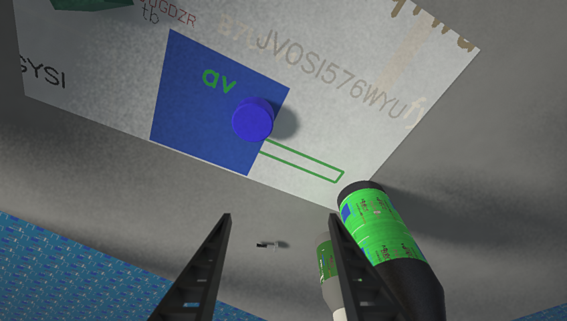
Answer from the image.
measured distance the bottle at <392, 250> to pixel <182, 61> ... 23.9 cm
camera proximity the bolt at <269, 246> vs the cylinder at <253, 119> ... the cylinder
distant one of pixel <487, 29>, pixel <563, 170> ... pixel <563, 170>
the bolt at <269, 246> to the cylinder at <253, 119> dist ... 19.7 cm
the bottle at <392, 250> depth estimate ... 18.3 cm
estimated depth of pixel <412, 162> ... 25.1 cm
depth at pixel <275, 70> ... 19.7 cm
